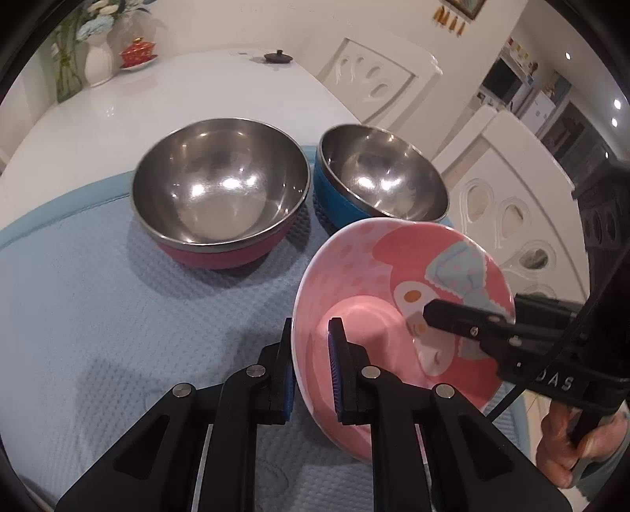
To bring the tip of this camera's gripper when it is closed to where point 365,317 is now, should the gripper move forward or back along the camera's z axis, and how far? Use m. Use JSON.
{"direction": "forward", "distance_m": 0.036}

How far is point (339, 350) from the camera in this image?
0.296 feet

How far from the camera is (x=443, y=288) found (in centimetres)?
15.1

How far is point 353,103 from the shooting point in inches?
18.68

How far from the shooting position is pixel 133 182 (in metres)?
0.114

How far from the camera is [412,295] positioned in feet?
0.539

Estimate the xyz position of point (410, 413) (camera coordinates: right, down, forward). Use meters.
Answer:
(0.028, 0.044, 0.055)

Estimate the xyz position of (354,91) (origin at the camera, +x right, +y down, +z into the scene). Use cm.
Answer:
(10.3, -41.1, 46.6)

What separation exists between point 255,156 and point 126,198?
13.3 cm

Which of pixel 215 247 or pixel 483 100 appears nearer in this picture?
pixel 215 247

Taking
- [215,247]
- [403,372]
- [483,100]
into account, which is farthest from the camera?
[483,100]

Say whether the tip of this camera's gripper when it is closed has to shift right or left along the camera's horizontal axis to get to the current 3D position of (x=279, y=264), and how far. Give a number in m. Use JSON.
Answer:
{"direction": "left", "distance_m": 0.024}

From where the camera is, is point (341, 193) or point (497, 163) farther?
point (497, 163)

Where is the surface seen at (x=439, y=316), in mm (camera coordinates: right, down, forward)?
(79, 33, 132)

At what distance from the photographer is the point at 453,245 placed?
138mm

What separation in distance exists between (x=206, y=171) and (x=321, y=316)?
137 mm

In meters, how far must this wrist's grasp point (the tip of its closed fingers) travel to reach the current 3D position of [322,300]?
0.017

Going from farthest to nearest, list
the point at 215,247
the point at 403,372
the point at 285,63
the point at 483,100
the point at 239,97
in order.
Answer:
the point at 483,100, the point at 285,63, the point at 239,97, the point at 403,372, the point at 215,247

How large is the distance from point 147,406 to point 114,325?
0.202ft

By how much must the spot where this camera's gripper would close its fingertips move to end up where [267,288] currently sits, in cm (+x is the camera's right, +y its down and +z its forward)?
(-3.2, -1.6, 3.9)

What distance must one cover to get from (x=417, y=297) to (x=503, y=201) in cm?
23.4

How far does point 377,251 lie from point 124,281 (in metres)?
0.184

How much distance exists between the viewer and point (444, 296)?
152 millimetres

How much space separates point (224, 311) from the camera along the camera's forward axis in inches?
6.07

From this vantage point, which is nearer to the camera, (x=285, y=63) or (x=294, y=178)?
(x=294, y=178)

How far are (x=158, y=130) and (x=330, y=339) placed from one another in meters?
0.332

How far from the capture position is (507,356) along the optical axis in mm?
78
